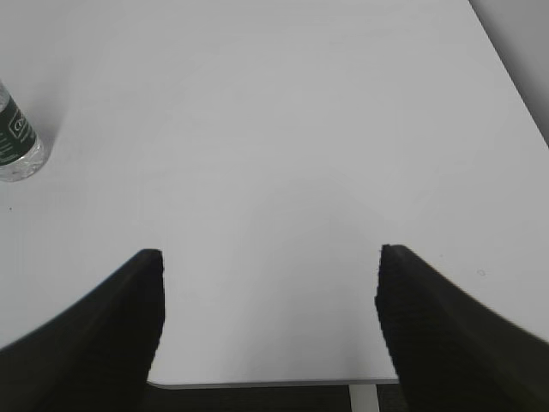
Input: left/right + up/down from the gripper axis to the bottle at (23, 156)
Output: left: 0.226 m, then down: 0.061 m
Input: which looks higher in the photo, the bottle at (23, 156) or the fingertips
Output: the bottle at (23, 156)
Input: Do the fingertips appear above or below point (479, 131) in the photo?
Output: below
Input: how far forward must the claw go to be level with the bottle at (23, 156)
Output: 0.278 m
